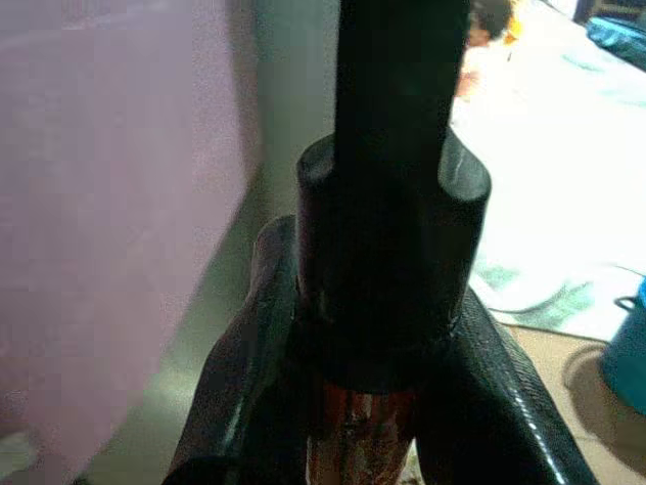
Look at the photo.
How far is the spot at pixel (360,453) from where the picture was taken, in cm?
7.4 cm
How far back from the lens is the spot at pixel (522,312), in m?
1.082 m
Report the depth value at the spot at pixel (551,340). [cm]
102.4 cm
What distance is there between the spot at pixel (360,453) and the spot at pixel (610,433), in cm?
107.1 cm
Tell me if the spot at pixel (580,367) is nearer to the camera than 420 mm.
No
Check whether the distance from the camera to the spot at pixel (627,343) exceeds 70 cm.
Yes
